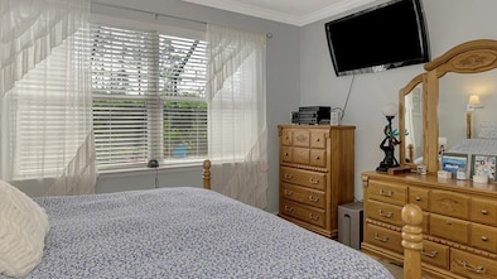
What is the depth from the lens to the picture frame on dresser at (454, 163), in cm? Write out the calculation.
Edges: (440, 165), (469, 165)
True span parallel to the image plane ≈ 23.8 cm
Span in the image = 469 - 440 = 29 px
Focal length ≈ 350 px
Depth = focal length × true span / span in the image = 350 × 23.8 / 29 = 287.2 cm
